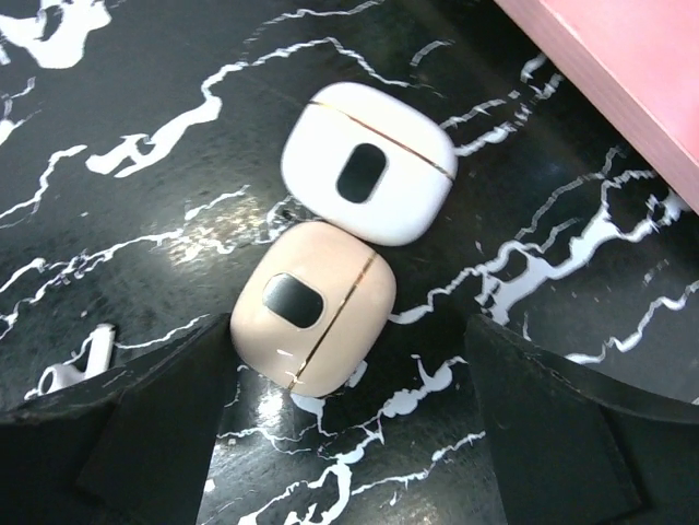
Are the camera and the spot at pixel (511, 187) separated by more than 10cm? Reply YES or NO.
YES

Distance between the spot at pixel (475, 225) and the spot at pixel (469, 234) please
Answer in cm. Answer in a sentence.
The distance from the spot at pixel (475, 225) to the spot at pixel (469, 234) is 0.4cm.

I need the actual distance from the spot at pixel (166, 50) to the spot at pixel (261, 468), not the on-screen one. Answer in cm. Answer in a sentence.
As the crow flies, the spot at pixel (166, 50) to the spot at pixel (261, 468) is 15.5cm.

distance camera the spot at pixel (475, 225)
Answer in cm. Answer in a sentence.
The spot at pixel (475, 225) sits 15.6cm from the camera.

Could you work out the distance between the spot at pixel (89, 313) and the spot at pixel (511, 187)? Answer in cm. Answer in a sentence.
distance from the spot at pixel (89, 313) to the spot at pixel (511, 187) is roughly 16.0cm

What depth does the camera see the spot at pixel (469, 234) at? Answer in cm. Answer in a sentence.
The depth of the spot at pixel (469, 234) is 15.6cm.

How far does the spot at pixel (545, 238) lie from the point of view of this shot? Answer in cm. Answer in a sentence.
The distance between the lens and the spot at pixel (545, 238) is 15.6cm.

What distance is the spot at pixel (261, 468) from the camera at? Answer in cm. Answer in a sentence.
The depth at the spot at pixel (261, 468) is 15.3cm.

